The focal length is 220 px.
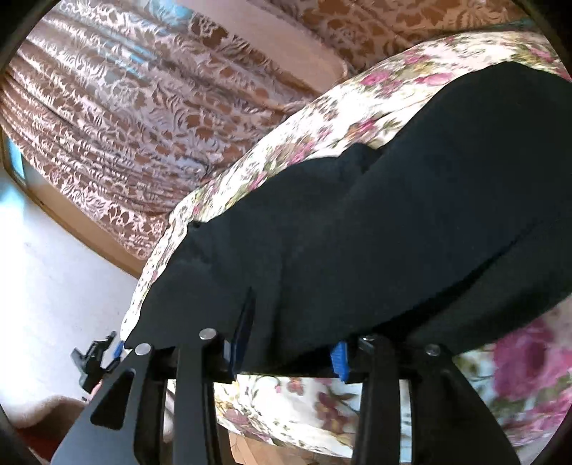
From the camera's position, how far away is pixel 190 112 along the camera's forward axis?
0.496 m

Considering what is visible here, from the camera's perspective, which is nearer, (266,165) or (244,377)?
(244,377)

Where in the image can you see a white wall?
(54, 286)

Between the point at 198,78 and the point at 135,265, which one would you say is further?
the point at 135,265

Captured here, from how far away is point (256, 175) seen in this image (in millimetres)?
414

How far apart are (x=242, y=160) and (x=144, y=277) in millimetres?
692

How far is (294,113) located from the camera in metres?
0.503

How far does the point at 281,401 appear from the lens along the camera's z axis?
122mm

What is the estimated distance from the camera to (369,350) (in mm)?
74

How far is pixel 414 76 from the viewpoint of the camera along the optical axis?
0.229m

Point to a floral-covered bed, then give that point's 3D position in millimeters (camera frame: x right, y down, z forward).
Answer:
(286,143), at (3, -185, 396)

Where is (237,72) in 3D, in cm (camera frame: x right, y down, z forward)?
(-11.2, -39.0, 39.7)

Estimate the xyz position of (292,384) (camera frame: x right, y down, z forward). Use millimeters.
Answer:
(5, 98, 125)

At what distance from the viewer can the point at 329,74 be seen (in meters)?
0.387

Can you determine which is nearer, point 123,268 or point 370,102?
point 370,102

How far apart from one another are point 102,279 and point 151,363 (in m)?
2.029

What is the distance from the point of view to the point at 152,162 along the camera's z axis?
2.016ft

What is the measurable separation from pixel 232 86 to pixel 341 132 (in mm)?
352

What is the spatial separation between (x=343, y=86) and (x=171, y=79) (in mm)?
426
